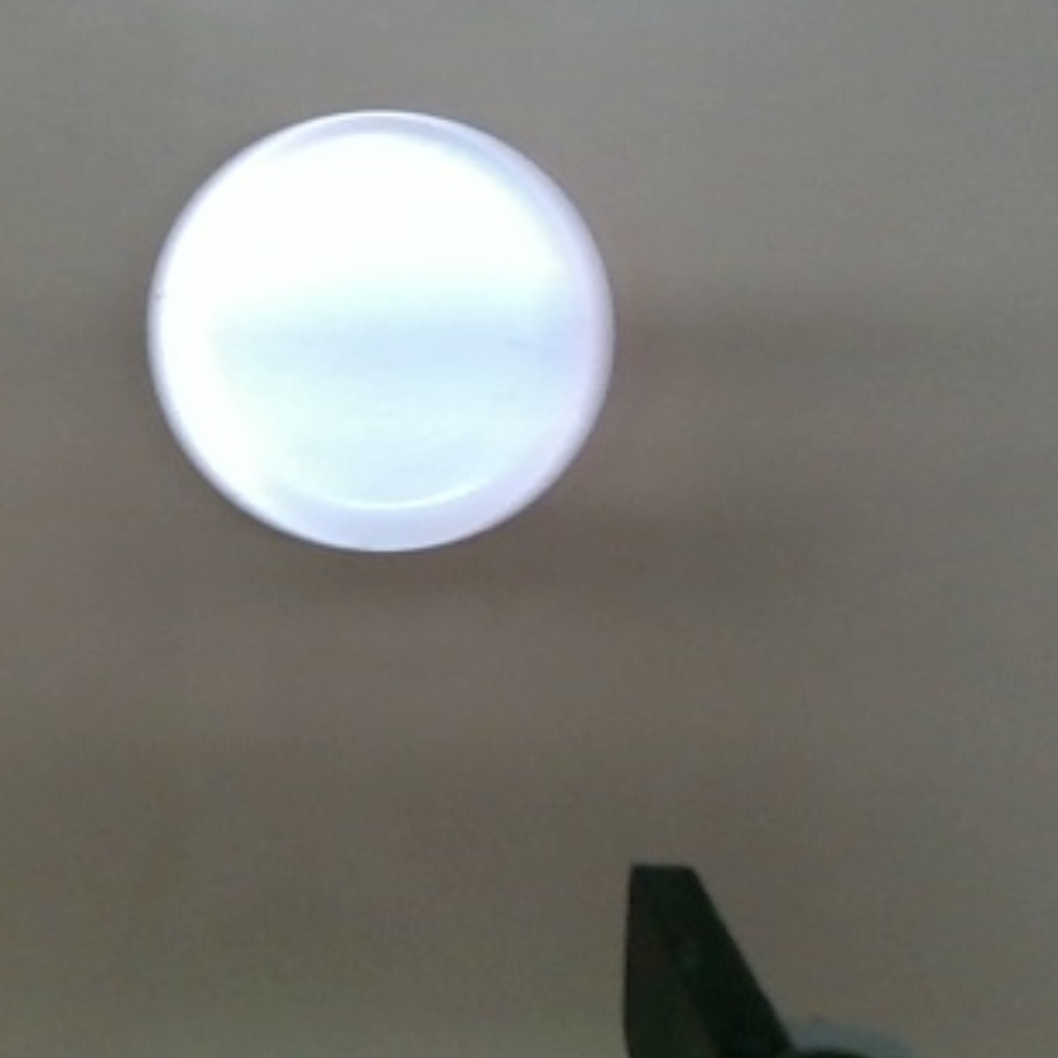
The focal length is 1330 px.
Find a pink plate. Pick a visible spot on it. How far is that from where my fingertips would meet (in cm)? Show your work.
Where the fingertips would meet: pixel (253, 896), depth ≈ 16.4 cm
Pink plate: pixel (385, 326), depth ≈ 56.2 cm
Ahead = object depth - fingertip depth = 56.2 - 16.4 = 39.8 cm
Right of the fingertips ≈ 3.0 cm
Down from the fingertips ≈ -9.7 cm
Straight-line distance = √(ahead² + right² + down²) = √(39.8² + 3.0² + (-9.7)²) = 41.1 cm
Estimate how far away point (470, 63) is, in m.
0.533
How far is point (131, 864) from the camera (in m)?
0.642
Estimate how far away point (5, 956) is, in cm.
66.3
